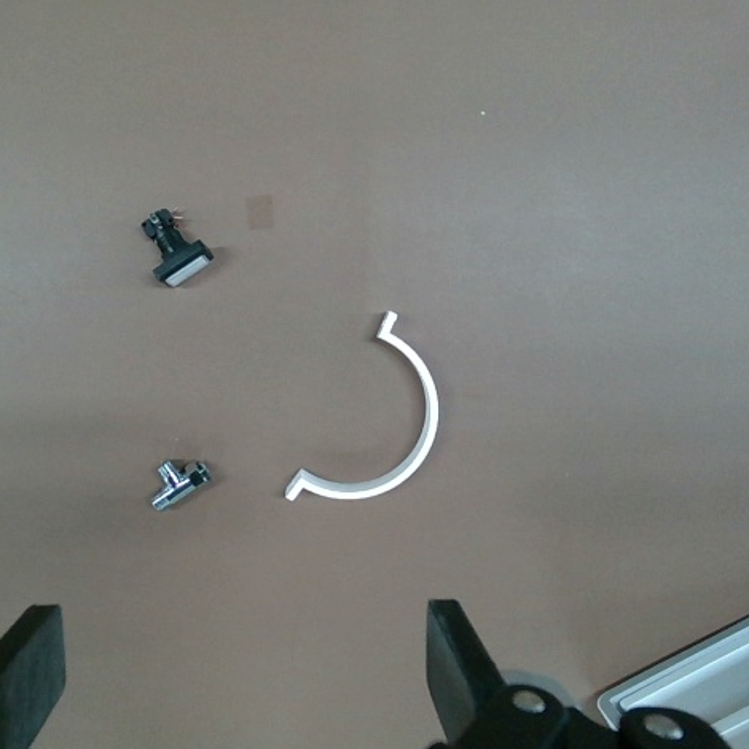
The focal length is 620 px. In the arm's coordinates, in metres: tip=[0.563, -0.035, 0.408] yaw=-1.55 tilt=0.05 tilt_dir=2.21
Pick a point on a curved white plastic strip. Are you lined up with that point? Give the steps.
Curved white plastic strip: at (305, 480)
Spot straight below the gripper: (294, 397)
Error right in the image ≈ 0.008 m
Error up in the image ≈ -0.075 m
Image right, in the arm's axes = (cos(yaw), sin(yaw)) = (cos(-1.55), sin(-1.55)) = (0.021, -1.000)
Image up, in the arm's axes = (-sin(yaw), cos(yaw)) = (1.000, 0.021)
Move = error right · image right + error up · image up = 0.008 · (0.021, -1.000) + (-0.075) · (1.000, 0.021) = (-0.075, -0.010) m
Goal = tip + move = (0.563, -0.035) + (-0.075, -0.010) = (0.488, -0.045) m
Length of the move = √((-0.075)² + (-0.010)²) = 0.076 m
Lined up (within 0.02 m)? 0.076 ≥ 0.02, so no
